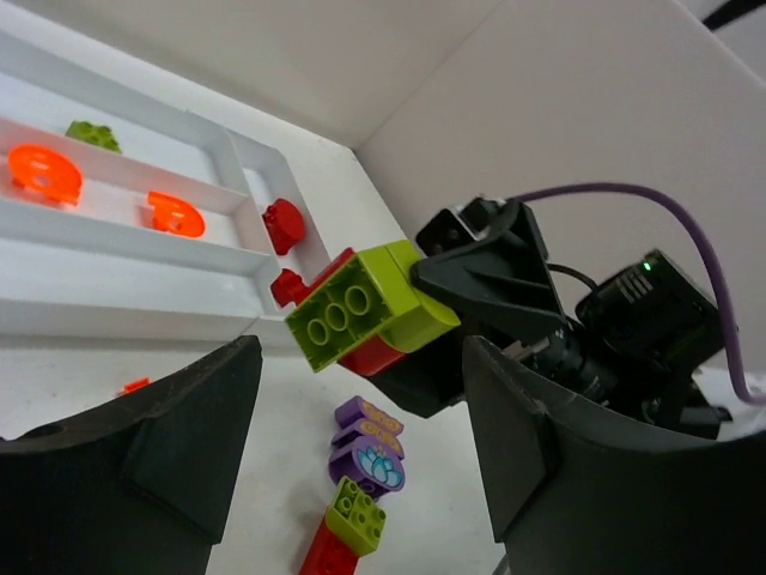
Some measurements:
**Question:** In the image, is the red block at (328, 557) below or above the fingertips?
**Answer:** Below

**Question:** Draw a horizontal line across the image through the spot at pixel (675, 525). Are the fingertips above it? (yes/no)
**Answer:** Yes

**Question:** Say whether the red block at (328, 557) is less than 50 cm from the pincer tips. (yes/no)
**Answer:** Yes

